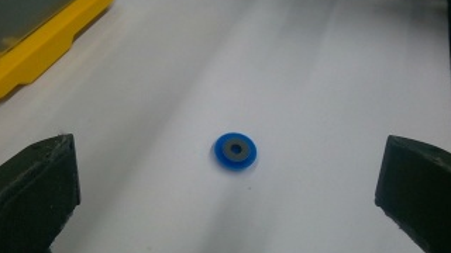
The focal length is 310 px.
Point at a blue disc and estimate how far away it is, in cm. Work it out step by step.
Pixel: (234, 149)
Opposite edges: (220, 137), (248, 164)
Size in pixels = √((248 − 220)² + (164 − 137)²) = 39 px
Real size ≈ 2.7 cm
Distance from the camera = focal length × real size ÷ size in pixels = 310 × 2.7 ÷ 39 = 21.5 cm
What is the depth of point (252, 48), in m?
0.28
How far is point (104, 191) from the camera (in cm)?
19.7
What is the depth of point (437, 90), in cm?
26.3
